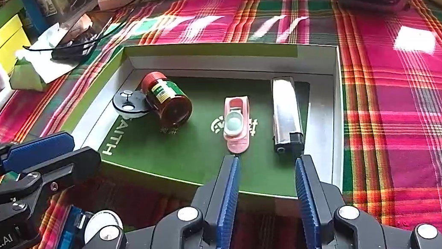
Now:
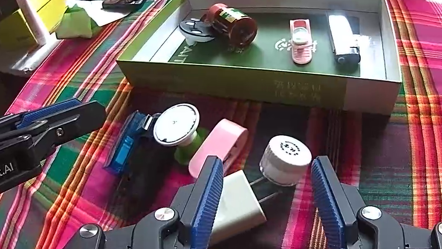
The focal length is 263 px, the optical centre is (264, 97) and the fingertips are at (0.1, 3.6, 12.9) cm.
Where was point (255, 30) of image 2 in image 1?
[189, 109]
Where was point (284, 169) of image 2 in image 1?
out of view
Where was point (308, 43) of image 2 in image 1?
[242, 133]
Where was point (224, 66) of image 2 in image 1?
[146, 172]
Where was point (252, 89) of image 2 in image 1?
[180, 190]
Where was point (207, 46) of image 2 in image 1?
[142, 123]
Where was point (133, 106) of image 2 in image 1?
[70, 196]
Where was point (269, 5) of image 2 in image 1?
[211, 67]
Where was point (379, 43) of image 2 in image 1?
[330, 118]
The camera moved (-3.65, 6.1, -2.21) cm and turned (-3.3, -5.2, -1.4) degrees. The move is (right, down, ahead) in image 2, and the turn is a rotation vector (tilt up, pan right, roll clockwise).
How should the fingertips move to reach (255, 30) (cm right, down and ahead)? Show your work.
Same point in image 1: (189, 109)
Lens distortion: small
With the camera's turn undone = (189, 109) rotated by (3.3, 5.2, 1.4) degrees = (214, 92)
Disparity in y = 92 - 30 = 62 px
Pixels from centre = 92 - 97 = -5 px
Depth = (focal length · move down - pixels from centre · move ahead) / disparity = (263 · 6.1 - (-5) · (-2.21)) / 62 = (1604.3 - 11.05) / 62 = 1593.25 / 62 = 25.7 cm
Right of the camera = (x - centre x) · depth / focal length = (255 - 264) · 25.7 / 263 = -0.9 cm
Down from the camera = (y - centre y) · depth / focal length = (30 - 97) · 25.7 / 263 = -6.5 cm
Offset = (right, down, depth) - fingertips = (-0.9, -6.5, 25.7) - (0.1, 3.6, 12.9) = (-1.0, -10.1, 12.8) cm
Between the fingers? no
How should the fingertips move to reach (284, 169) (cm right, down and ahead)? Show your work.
Same point in image 1: out of view, so can't triangulate
Depth by eye ≈ 14.3 cm
Right of the camera = (x - centre x) · depth / focal length = (284 - 264) · 14.3 / 263 = 1.1 cm
Down from the camera = (y - centre y) · depth / focal length = (169 - 97) · 14.3 / 263 = 3.9 cm
Offset = (right, down, depth) - fingertips = (1.1, 3.9, 14.3) - (0.1, 3.6, 12.9) = (1.0, 0.3, 1.4) cm
Between the fingers? maybe
